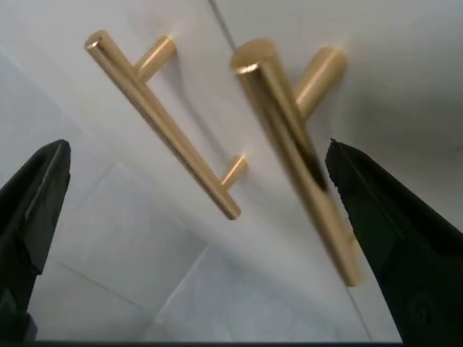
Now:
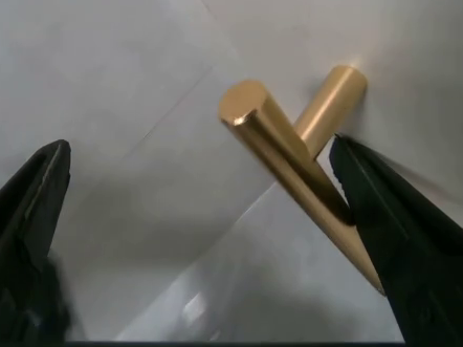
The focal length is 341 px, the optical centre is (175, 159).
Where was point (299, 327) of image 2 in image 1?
out of view
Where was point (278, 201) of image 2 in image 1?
[184, 290]
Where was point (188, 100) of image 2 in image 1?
[75, 205]
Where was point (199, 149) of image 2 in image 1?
[94, 252]
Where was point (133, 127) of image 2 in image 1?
hidden
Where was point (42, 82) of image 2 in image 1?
out of view
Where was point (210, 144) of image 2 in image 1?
[105, 245]
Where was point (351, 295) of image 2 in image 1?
out of view
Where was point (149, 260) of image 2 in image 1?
out of view
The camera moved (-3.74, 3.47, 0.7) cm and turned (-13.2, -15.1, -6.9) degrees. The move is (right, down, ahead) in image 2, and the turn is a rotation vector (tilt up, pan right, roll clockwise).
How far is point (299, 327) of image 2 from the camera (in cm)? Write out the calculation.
Same point in image 1: out of view, so can't triangulate
Depth ≈ 69.3 cm
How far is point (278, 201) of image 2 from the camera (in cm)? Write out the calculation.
Same point in image 1: (184, 290)
Lens distortion: small
Without the rotation = (184, 290) rotated by (13.2, 15.1, 6.9) degrees = (262, 214)
Disparity in x = 262 − 278 = -16 px
Pixels from centre = 262 − 175 = 87 px
Depth = (focal length × move right − pixels from centre × move ahead) / disparity = (341 × (-3.74) − 87 × 0.7) / (-16) = (-1275.34 − 60.9) / (-16) = -1336.24 / (-16) = 83.5 cm
